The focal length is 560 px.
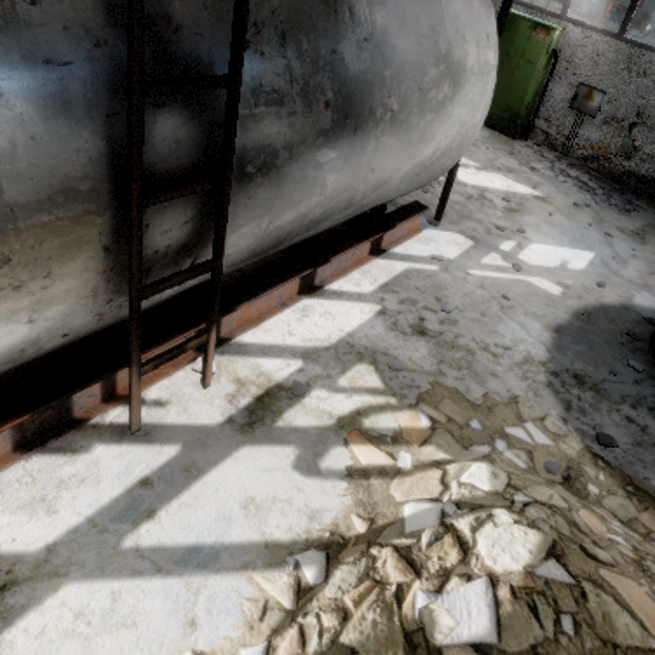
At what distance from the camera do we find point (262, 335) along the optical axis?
213 inches

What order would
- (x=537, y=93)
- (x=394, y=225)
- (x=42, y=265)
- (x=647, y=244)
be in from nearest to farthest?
1. (x=42, y=265)
2. (x=394, y=225)
3. (x=647, y=244)
4. (x=537, y=93)

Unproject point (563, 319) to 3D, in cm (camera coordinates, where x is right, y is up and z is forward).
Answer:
(291, 10, 650)

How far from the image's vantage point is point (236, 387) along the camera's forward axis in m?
4.87

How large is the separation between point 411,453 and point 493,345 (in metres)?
1.88

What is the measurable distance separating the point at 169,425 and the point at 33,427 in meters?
0.84

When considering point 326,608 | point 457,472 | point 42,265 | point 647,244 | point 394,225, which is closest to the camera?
point 42,265

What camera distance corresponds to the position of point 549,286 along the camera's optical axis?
7.05 meters

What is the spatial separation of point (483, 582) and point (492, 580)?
0.05 meters

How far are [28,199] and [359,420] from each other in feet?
9.73

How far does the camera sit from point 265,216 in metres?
4.17

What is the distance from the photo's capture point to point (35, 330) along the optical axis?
332 cm

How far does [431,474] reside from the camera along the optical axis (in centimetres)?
428

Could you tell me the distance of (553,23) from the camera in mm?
10747

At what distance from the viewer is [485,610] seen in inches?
116

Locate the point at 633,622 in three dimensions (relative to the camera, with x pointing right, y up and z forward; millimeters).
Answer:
(1619, -1547, 2897)

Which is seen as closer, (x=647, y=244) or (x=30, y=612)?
(x=30, y=612)

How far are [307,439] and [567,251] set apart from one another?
545 centimetres

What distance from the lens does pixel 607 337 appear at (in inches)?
251

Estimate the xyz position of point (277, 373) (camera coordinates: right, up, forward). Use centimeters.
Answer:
(-39, -38, 507)

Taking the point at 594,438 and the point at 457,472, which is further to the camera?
the point at 594,438

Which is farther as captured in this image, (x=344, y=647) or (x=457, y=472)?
(x=457, y=472)

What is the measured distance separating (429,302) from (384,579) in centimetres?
348
